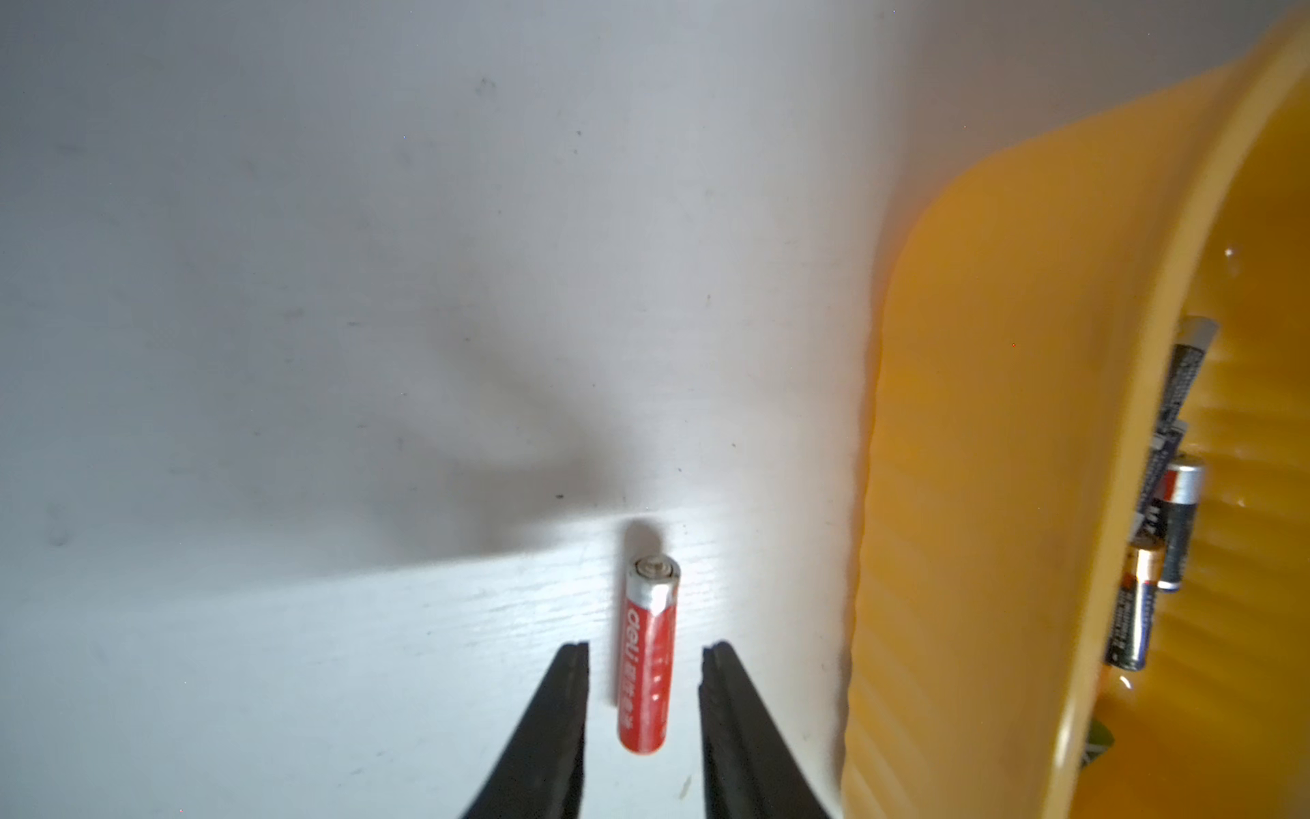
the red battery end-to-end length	4.9 cm
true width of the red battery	1.3 cm
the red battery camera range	11.3 cm
